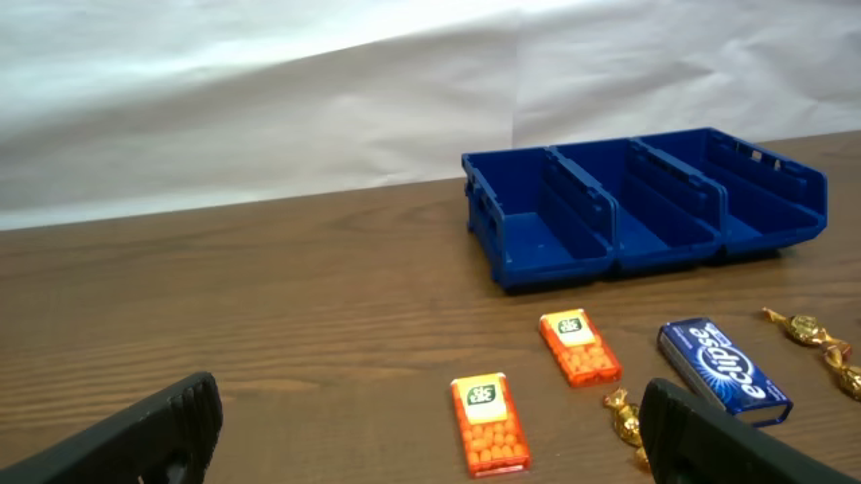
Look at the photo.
In which direction and by how much should the end effector translate sideways to align with the gold candy near (626,410)?
=> right 4.8 inches
In which direction and by how much should the end effector translate sideways to align with the blue tray near (653,202)?
=> right 8.7 inches
wrist view, how much up or down to line the jaws with the gold candy near (626,410)?
=> down 5.7 inches
